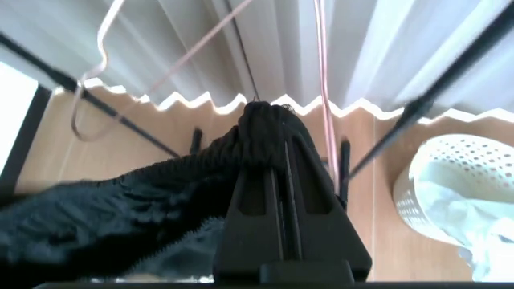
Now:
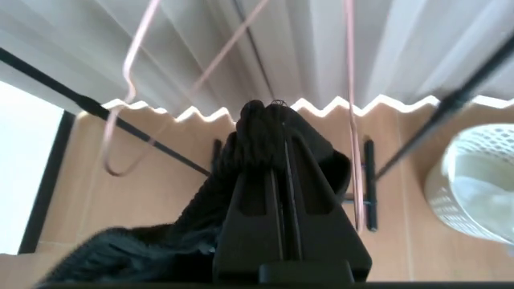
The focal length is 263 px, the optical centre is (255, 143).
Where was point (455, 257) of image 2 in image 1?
[414, 257]
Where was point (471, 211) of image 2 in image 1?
[432, 215]
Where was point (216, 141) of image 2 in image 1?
[197, 129]
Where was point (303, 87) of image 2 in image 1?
[286, 84]
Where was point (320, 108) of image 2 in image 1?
[303, 106]
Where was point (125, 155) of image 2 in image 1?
[102, 137]
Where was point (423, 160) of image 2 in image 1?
[394, 165]
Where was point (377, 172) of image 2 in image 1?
[350, 171]
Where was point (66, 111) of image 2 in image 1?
[40, 85]
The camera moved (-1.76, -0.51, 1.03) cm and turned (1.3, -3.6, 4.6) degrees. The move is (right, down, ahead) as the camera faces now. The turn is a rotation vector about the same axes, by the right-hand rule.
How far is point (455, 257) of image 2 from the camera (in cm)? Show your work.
In image 1: (414, 257)
Lens distortion: small
With the camera's turn undone = (414, 257) rotated by (-1.3, 3.6, -4.6) degrees = (449, 255)
Shift in x = 449 − 455 = -6 px, too small to triangulate
Depth ≈ 101.2 cm
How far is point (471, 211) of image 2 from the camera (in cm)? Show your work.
In image 1: (432, 215)
Lens distortion: small
With the camera's turn undone = (432, 215) rotated by (-1.3, 3.6, -4.6) degrees = (464, 209)
Shift in x = 464 − 471 = -7 px, too small to triangulate
Depth ≈ 100.1 cm
